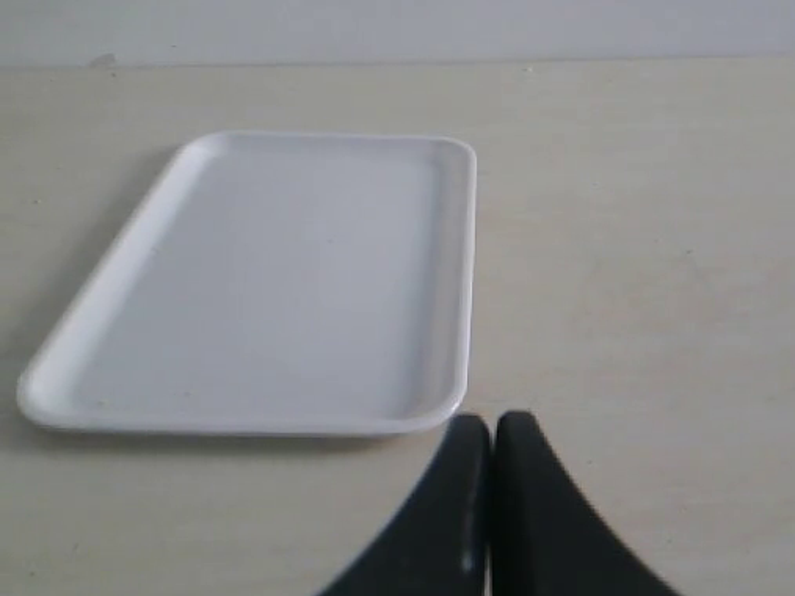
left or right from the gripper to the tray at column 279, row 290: Left.
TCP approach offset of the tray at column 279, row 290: 27.8 cm.
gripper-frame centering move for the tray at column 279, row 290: Left by 11.2 cm / down by 8.5 cm.
